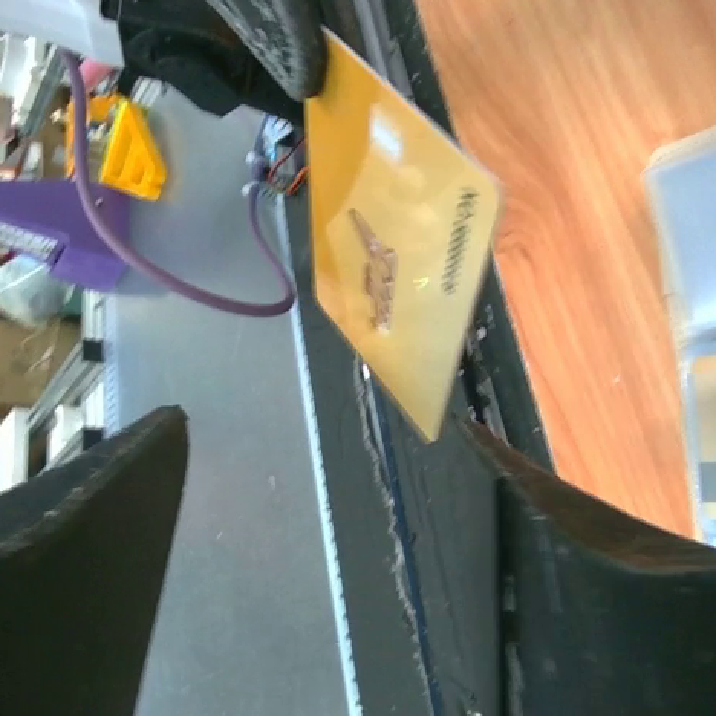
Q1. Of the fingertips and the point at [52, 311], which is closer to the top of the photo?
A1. the point at [52, 311]

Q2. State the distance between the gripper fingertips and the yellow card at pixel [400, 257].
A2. approximately 4.4 centimeters

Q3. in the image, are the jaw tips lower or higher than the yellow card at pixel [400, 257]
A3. lower

